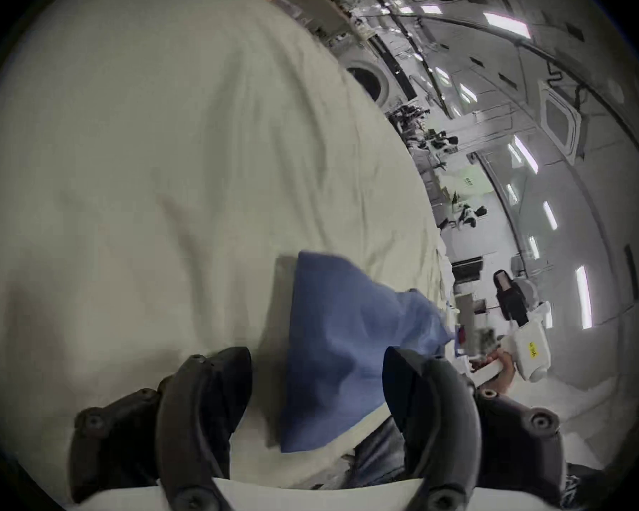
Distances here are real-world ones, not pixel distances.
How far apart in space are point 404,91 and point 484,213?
3567mm

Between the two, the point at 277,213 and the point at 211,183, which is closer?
the point at 211,183

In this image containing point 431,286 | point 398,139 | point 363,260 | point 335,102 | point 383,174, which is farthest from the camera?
point 398,139

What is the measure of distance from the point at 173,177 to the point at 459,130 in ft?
24.59

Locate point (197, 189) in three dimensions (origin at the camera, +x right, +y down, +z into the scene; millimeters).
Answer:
(-63, -34, 89)

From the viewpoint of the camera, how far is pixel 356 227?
0.720 ft

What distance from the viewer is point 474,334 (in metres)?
2.65

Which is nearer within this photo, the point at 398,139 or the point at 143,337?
the point at 143,337

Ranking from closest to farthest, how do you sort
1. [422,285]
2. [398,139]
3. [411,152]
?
[422,285] → [398,139] → [411,152]

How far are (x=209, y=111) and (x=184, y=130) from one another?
2.8 cm

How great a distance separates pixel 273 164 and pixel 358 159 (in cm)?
18.7

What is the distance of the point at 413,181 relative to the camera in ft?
2.36

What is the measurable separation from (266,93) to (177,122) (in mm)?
103

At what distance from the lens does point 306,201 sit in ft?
0.52

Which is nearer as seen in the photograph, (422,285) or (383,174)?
(383,174)

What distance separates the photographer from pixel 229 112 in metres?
0.11

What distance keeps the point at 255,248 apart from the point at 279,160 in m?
0.07

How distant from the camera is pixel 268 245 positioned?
12.2 cm

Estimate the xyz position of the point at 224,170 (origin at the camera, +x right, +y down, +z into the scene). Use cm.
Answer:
(-5.6, -5.0, 10.4)

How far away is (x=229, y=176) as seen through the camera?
0.11 metres

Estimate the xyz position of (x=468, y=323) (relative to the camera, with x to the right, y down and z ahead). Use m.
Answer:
(2.585, 1.166, 2.765)

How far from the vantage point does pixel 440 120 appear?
506.1cm

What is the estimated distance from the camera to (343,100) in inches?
12.58
